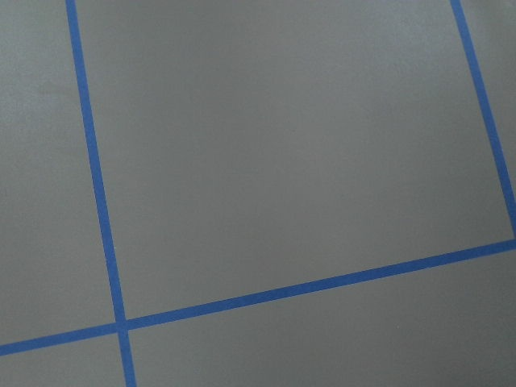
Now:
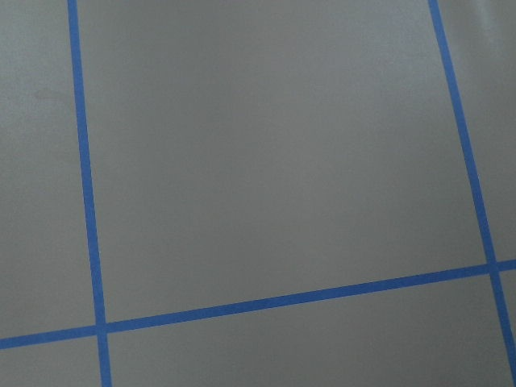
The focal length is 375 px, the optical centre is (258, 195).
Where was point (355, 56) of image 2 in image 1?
[367, 29]
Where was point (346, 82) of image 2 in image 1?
[358, 58]
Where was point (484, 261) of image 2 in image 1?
[512, 236]
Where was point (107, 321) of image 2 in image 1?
[127, 318]
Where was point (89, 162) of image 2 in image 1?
[97, 156]
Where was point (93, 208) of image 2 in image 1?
[104, 203]
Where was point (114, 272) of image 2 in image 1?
[130, 268]
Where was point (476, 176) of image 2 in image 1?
[500, 148]
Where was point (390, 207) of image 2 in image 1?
[411, 185]
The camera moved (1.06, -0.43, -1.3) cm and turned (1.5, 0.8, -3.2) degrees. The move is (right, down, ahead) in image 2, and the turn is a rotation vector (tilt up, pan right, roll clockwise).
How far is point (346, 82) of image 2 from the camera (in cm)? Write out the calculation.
In image 1: (358, 58)
Lens distortion: small
Corrected for the turn = (358, 58) rotated by (-1.5, -0.8, 3.2) degrees = (359, 75)
Shift in x = 359 - 346 = 13 px
Pixels from centre = 359 - 258 = 101 px
Depth = (focal length * move right - pixels from centre * move ahead) / shift = (375 * 1.06 - 101 * (-1.3)) / 13 = (397.5 - (-131.3)) / 13 = 528.8 / 13 = 40.7 cm
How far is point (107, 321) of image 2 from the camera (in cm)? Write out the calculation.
In image 1: (127, 318)
Lens distortion: small
Corrected for the turn = (127, 318) rotated by (-1.5, -0.8, 3.2) degrees = (113, 322)
Shift in x = 113 - 107 = 6 px, too small to triangulate
Depth ~ 37.3 cm
